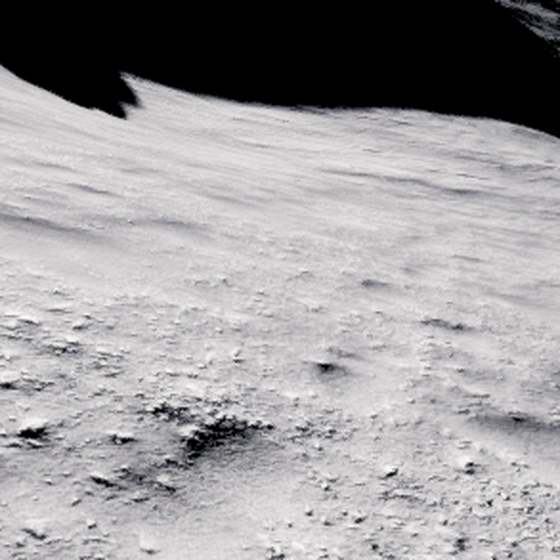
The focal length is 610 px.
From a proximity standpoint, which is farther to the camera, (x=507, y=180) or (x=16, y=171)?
(x=507, y=180)

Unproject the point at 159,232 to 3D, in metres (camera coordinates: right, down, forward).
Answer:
(-1.18, -0.42, 6.10)

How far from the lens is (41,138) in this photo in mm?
9587

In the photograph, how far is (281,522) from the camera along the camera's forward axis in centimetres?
243

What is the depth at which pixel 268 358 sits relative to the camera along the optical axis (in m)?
3.95

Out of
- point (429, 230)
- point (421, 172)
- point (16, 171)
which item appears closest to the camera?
point (16, 171)

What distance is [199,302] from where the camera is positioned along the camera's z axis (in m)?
4.55

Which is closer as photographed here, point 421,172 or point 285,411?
point 285,411

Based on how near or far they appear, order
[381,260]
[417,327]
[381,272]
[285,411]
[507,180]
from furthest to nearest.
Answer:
[507,180] → [381,260] → [381,272] → [417,327] → [285,411]

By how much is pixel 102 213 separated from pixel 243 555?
4.56 meters

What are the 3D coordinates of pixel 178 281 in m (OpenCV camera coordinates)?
(-0.80, 0.04, 4.86)

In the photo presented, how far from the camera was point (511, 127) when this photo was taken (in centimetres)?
3977

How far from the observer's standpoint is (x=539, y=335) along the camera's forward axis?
260 inches

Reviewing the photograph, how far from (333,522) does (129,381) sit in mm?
1265

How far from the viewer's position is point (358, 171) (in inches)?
733

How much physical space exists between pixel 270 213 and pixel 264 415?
6.03m

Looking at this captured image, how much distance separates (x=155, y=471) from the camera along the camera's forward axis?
2479 millimetres

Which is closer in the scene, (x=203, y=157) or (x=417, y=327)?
(x=417, y=327)

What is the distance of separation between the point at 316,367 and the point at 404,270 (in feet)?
13.6

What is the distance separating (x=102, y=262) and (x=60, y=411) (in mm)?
2246

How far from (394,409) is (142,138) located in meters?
11.4

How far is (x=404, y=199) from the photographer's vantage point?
50.2 ft

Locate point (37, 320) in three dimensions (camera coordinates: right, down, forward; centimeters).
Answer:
(-138, 24, 343)
